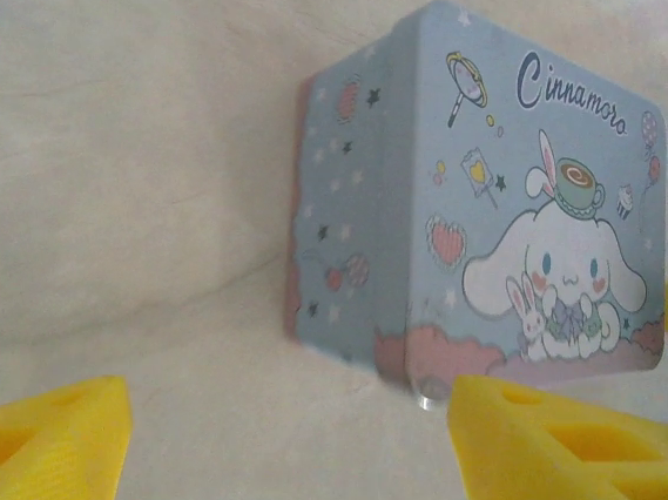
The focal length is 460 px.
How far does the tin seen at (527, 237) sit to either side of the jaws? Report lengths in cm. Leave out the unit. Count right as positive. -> 8.7
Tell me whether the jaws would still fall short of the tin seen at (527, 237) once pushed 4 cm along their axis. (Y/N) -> Y
